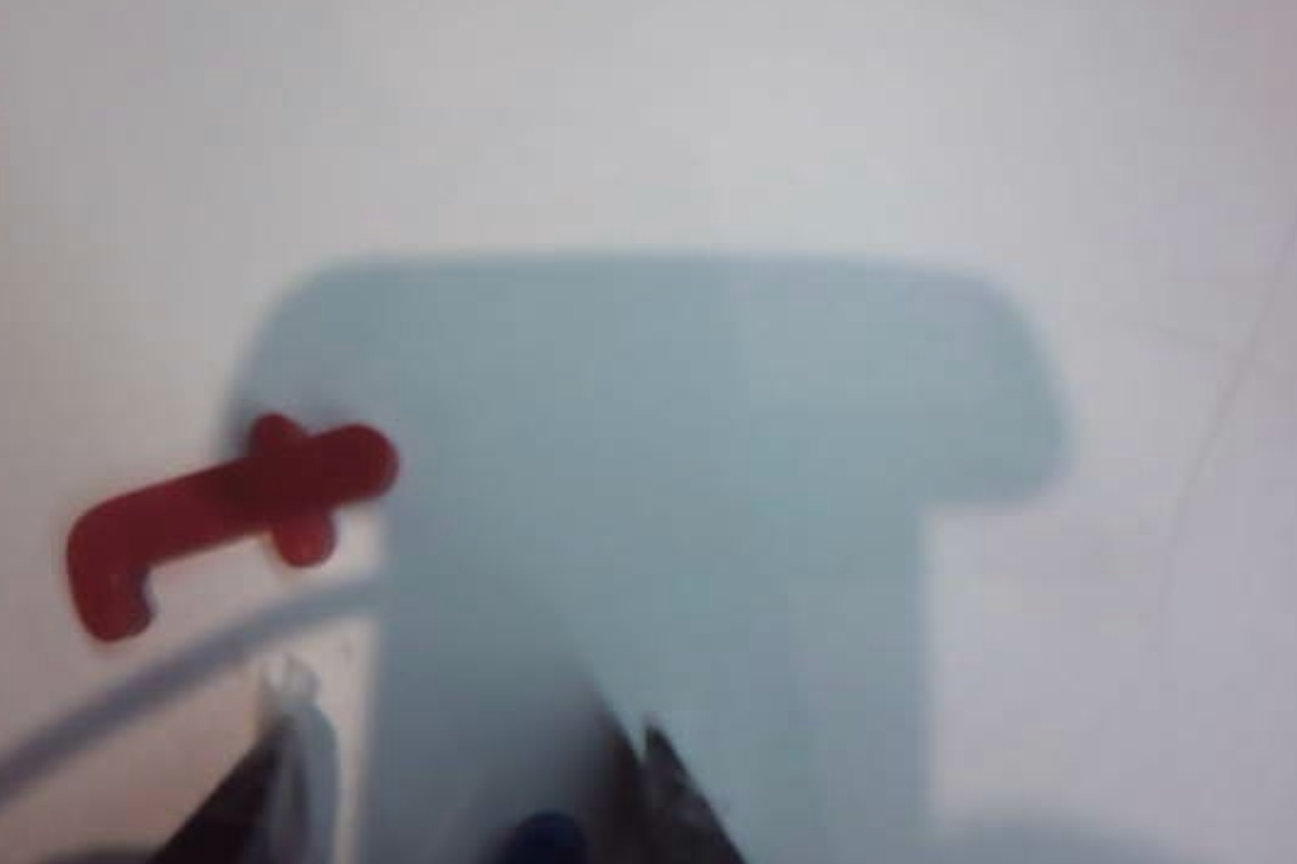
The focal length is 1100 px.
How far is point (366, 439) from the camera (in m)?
0.107
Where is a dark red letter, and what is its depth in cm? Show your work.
Location: (227, 517)
Endpoints: (74, 606), (385, 438)
Size in pixels = √((385 - 74)² + (606 - 438)²) = 353 px
Actual size ≈ 3.3 cm
Distance from the camera = focal length · actual size / size in pixels = 1100 · 3.3 / 353 = 10.3 cm
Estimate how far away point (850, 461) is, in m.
0.111
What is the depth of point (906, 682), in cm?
10.7
